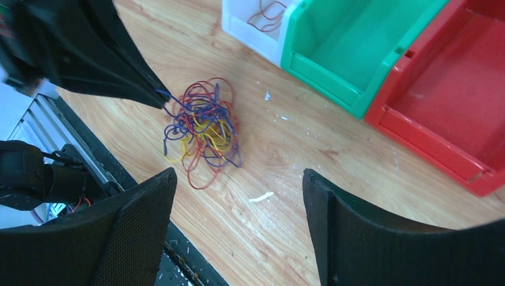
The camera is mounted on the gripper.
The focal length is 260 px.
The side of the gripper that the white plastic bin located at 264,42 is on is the right.
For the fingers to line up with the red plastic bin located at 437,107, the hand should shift 20 cm right.
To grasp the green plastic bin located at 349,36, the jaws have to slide right.
